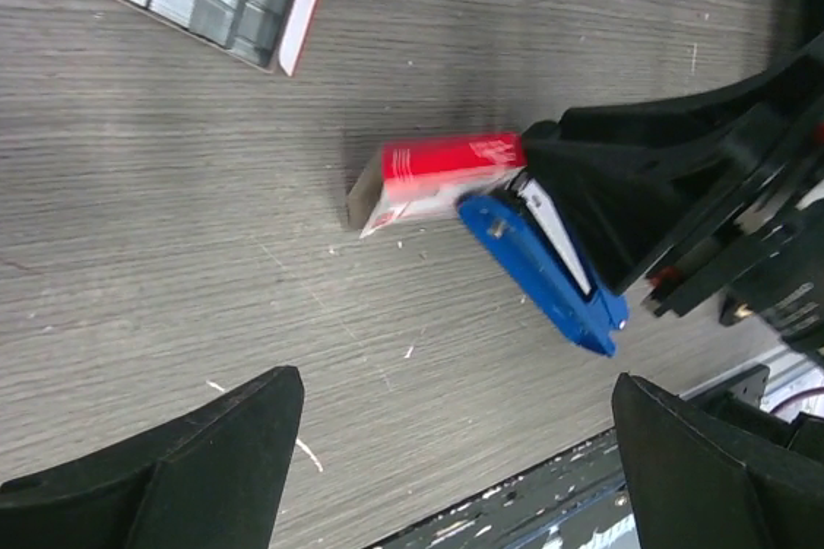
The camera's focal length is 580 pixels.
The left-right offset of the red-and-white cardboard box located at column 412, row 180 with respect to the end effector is 1.8 cm to the left.
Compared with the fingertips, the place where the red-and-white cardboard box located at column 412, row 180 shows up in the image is higher.
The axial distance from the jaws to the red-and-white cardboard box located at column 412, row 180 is 9.7 cm.
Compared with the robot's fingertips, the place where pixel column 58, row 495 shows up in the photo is lower.
